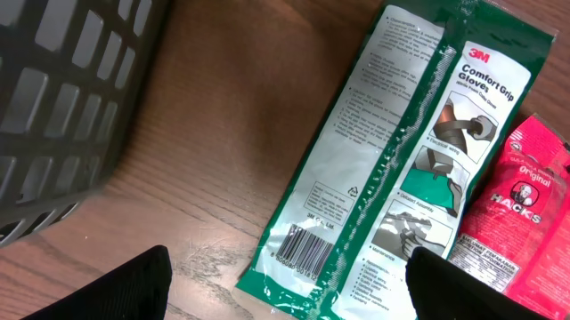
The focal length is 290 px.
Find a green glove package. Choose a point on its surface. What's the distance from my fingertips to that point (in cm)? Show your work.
Where the fingertips would meet: at (281, 265), depth ≈ 9.5 cm
Green glove package: at (450, 60), depth ≈ 22.2 cm
Ahead = object depth − fingertip depth = 22.2 − 9.5 = 12.7 cm
Right of the fingertips ≈ 12.9 cm
Down from the fingertips ≈ -11.3 cm
Straight-line distance = √(ahead² + right² + down²) = √(12.7² + 12.9² + (-11.3)²) = 21.3 cm
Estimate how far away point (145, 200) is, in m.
0.23
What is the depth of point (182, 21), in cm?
23.2
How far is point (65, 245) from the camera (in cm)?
22.7
